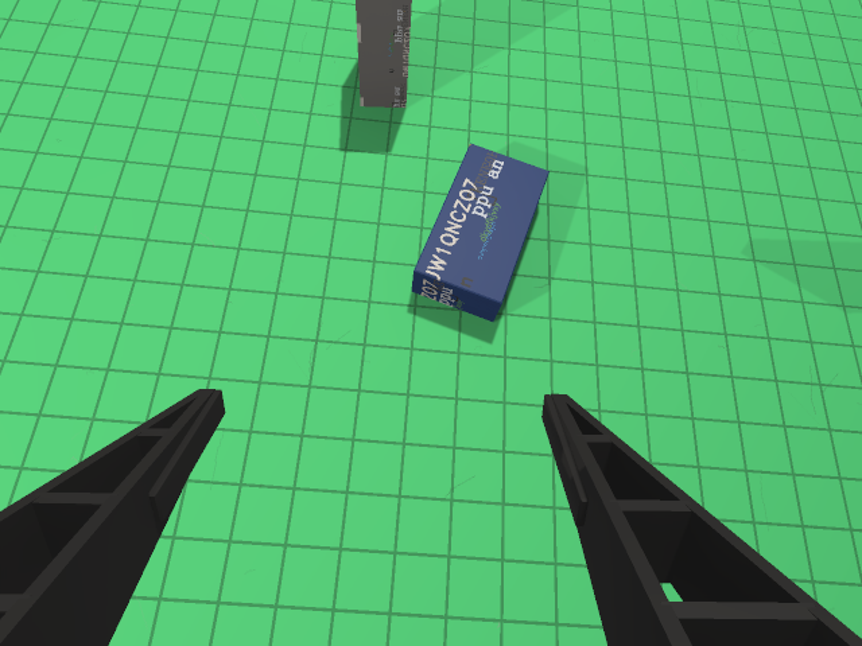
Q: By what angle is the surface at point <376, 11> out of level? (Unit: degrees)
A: 90
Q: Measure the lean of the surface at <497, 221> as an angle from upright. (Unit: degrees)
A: 90
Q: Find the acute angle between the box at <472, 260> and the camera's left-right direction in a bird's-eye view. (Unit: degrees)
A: 69
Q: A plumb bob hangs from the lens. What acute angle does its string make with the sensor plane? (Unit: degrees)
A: 67
